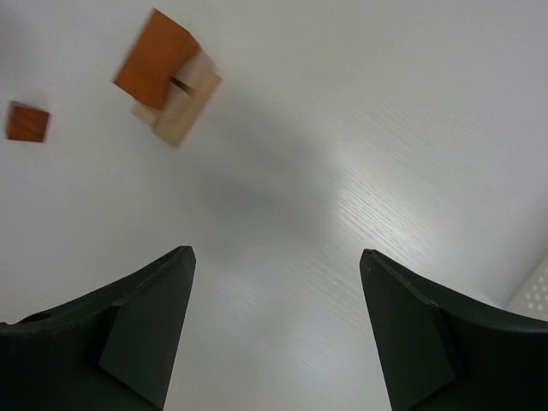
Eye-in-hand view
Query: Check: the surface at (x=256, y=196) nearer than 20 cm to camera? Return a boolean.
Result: False
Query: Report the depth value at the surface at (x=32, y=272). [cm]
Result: 33.9 cm.
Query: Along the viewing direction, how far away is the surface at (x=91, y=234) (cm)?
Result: 32.9 cm.
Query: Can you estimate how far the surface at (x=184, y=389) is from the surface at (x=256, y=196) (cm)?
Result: 21.3 cm.
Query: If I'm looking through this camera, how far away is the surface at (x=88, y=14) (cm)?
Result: 30.3 cm.
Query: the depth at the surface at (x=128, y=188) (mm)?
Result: 321 mm.
